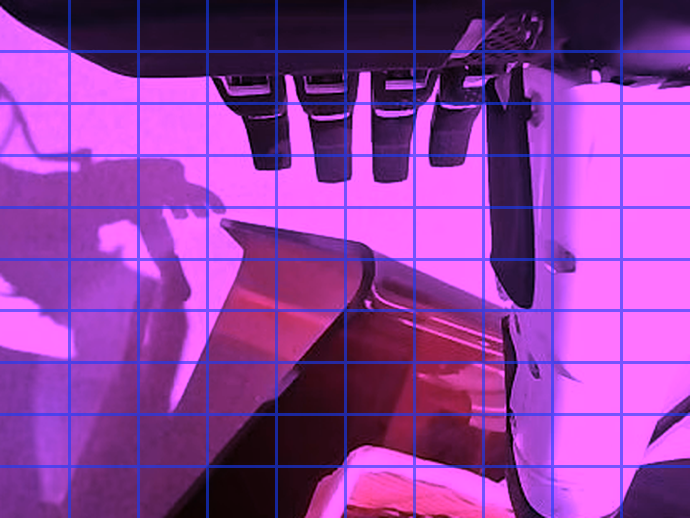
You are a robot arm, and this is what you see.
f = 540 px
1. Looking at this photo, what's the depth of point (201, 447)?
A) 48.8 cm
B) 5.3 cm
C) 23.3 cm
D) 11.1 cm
A)
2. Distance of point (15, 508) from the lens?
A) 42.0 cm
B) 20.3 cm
A)
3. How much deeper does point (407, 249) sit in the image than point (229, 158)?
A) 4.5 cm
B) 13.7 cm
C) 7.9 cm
C)
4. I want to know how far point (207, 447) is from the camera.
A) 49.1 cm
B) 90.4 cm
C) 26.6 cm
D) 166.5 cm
A)
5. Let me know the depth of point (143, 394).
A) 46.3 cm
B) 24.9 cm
A)
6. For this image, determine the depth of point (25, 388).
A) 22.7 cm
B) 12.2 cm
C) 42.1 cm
C)
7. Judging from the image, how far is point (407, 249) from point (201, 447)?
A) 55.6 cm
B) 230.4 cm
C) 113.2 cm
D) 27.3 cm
D)
